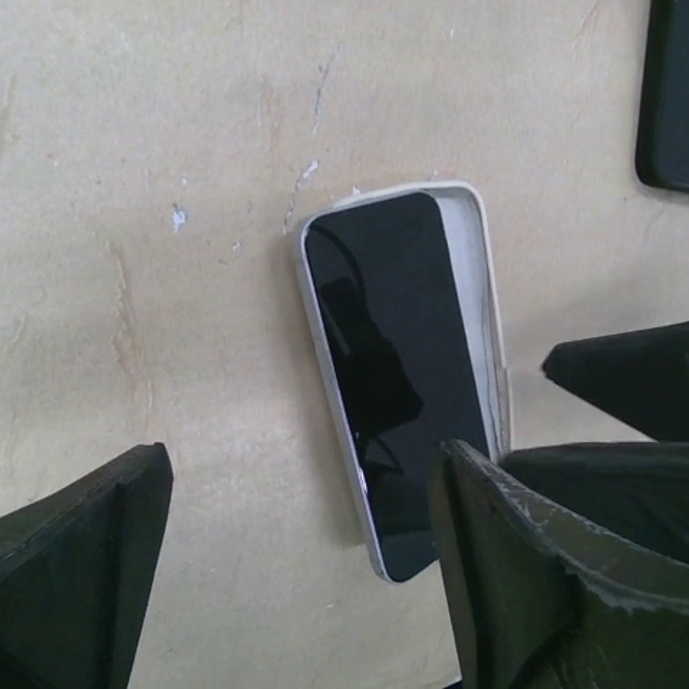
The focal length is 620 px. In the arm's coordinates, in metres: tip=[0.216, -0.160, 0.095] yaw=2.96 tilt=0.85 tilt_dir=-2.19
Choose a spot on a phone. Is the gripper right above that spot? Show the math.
Phone: at (394, 264)
Going straight down, the gripper lands at: (208, 400)
Error right in the picture ≈ 0.071 m
Error up in the picture ≈ 0.051 m
Picture right, in the arm's axes = (cos(yaw), sin(yaw)) = (cos(2.96), sin(2.96)) = (-0.984, 0.181)
Picture up, in the arm's axes = (-sin(yaw), cos(yaw)) = (-0.181, -0.984)
Move = error right × picture right + error up × picture up = 0.071 × (-0.984, 0.181) + 0.051 × (-0.181, -0.984) = (-0.079, -0.037) m
Target = tip + move = (0.216, -0.160) + (-0.079, -0.037) = (0.137, -0.197) m
Distance to move = √((-0.079)² + (-0.037)²) = 0.087 m
Lined up (within 0.02 m)? 0.087 ≥ 0.02, so no
